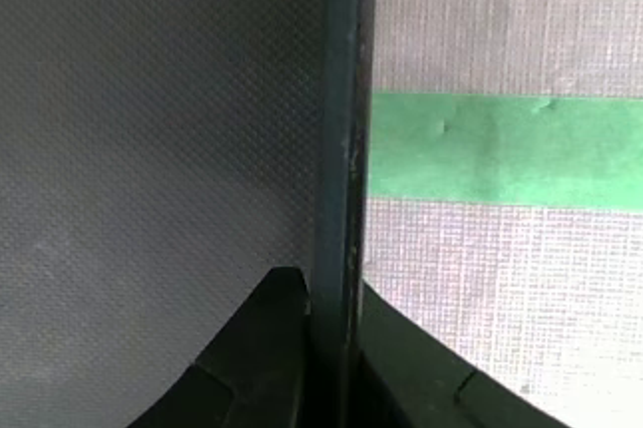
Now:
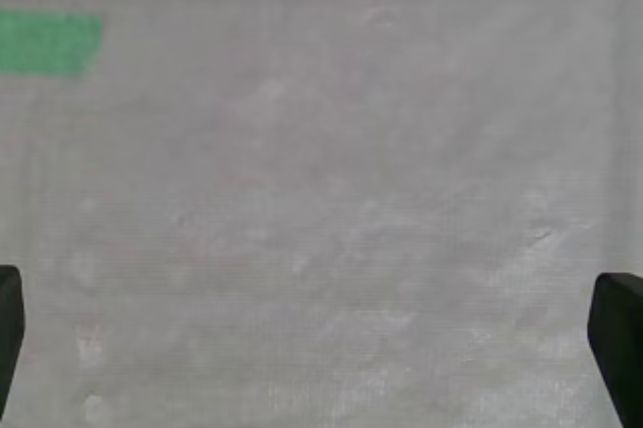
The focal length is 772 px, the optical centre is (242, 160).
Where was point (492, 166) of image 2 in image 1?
out of view
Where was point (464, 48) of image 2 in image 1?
out of view
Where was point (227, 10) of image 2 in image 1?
out of view
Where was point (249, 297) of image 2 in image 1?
out of view
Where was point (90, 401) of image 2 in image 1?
out of view
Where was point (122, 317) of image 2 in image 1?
out of view
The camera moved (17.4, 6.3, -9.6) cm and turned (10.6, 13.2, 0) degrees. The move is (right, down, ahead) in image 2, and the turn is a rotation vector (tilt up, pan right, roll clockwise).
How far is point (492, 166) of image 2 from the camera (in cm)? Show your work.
Match in image 1: out of view, so can't triangulate
Depth ~ 24.0 cm
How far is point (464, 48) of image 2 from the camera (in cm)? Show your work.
Match in image 1: out of view, so can't triangulate
Depth ~ 24.0 cm
